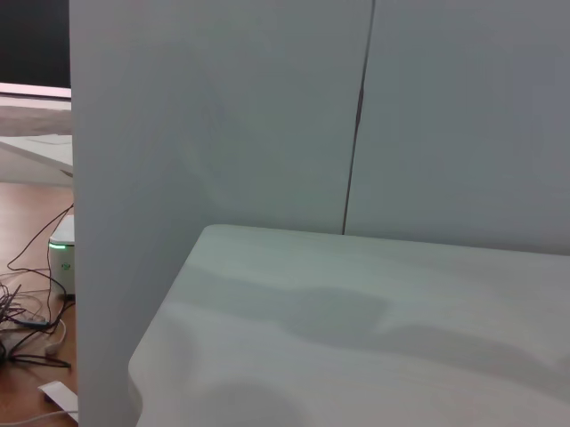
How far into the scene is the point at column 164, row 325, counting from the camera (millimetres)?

465 mm

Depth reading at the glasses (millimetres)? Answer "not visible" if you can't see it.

not visible

